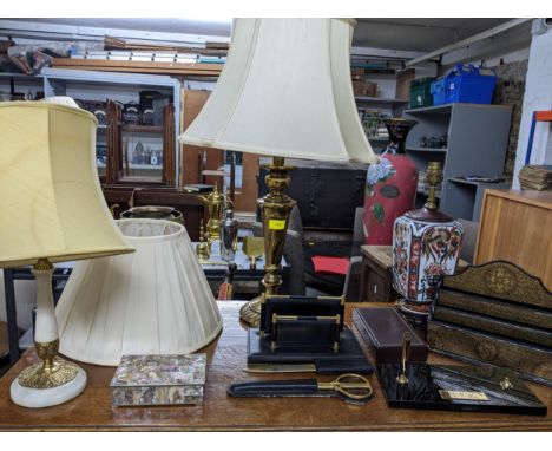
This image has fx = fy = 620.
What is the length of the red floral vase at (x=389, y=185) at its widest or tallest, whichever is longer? Approximately 1.5 ft
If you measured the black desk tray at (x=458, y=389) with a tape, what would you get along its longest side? Approximately 0.9 ft
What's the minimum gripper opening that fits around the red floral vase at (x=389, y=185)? Approximately 0.6 ft
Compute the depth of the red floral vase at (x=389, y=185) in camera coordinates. Approximately 7.3 ft
